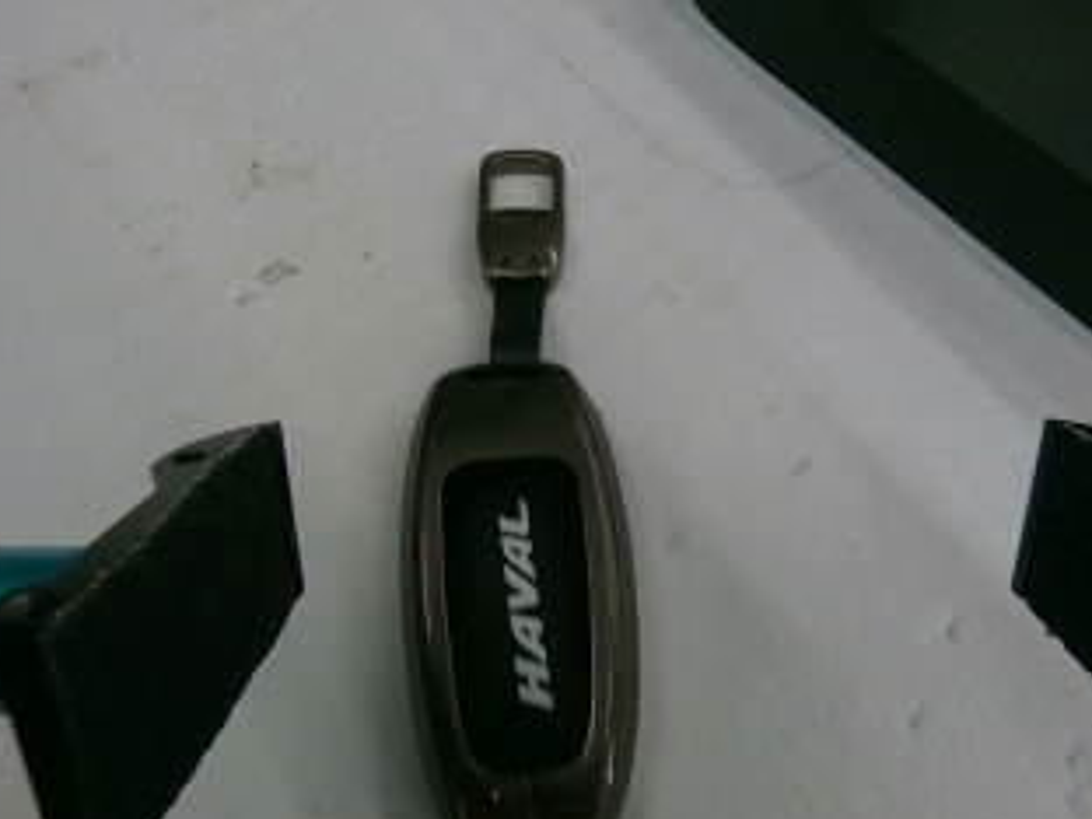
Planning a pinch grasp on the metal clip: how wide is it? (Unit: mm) 19
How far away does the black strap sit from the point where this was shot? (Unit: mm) 170
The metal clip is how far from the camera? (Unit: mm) 178
